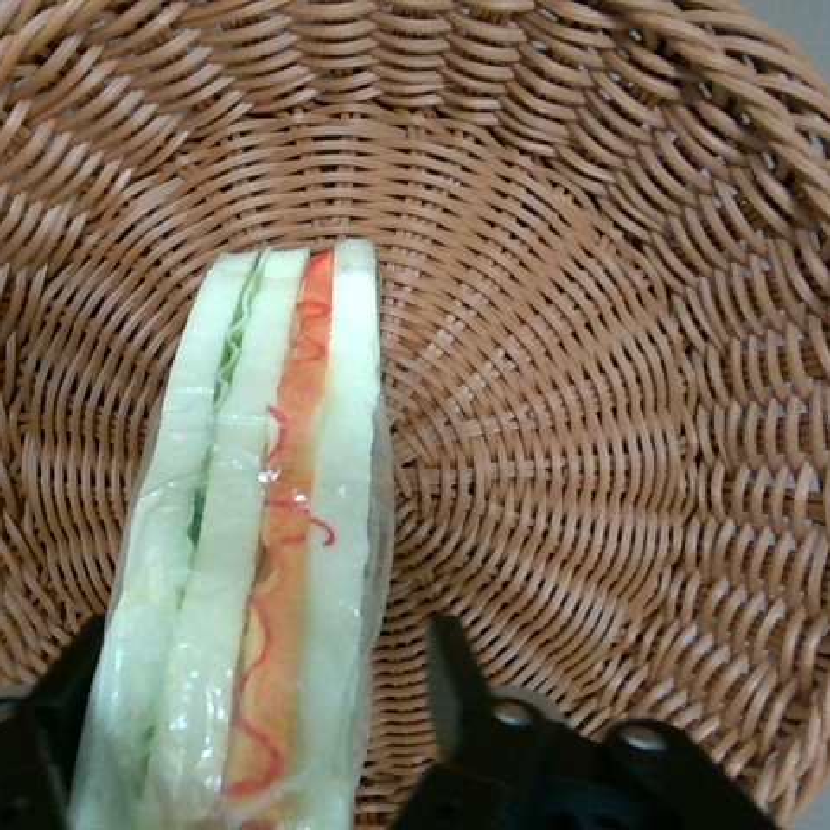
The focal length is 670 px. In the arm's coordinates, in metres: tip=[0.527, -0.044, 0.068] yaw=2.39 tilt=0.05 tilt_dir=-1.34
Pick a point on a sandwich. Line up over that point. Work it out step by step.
Sandwich: pixel (256, 552)
Where the gripper would land: (280, 638)
Offset right in the image ≈ -0.002 m
Offset up in the image ≈ 0.031 m
Image right, in the arm's axes = (cos(yaw), sin(yaw)) = (cos(2.39), sin(2.39)) = (-0.731, 0.683)
Image up, in the arm's axes = (-sin(yaw), cos(yaw)) = (-0.683, -0.731)
Move = offset right × image right + offset up × image up = -0.002 × (-0.731, 0.683) + 0.031 × (-0.683, -0.731) = (-0.020, -0.024) m
Goal = tip + move = (0.527, -0.044) + (-0.020, -0.024) = (0.507, -0.068) m
Distance to move = √((-0.020)² + (-0.024)²) = 0.031 m
Lined up to begin with (within 0.02 m)? 0.031 ≥ 0.02, so no
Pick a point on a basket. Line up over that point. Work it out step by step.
Basket: pixel (602, 312)
Where the gripper would land: (280, 638)
Offset right in the image ≈ 0.092 m
Offset up in the image ≈ 0.079 m
Image right, in the arm's axes = (cos(yaw), sin(yaw)) = (cos(2.39), sin(2.39)) = (-0.731, 0.683)
Image up, in the arm's axes = (-sin(yaw), cos(yaw)) = (-0.683, -0.731)
Move = offset right × image right + offset up × image up = 0.092 × (-0.731, 0.683) + 0.079 × (-0.683, -0.731) = (-0.121, 0.005) m
Goal = tip + move = (0.527, -0.044) + (-0.121, 0.005) = (0.406, -0.039) m
Distance to move = √((-0.121)² + 0.005²) = 0.121 m
Lined up to begin with (within 0.02 m)? 0.121 ≥ 0.02, so no
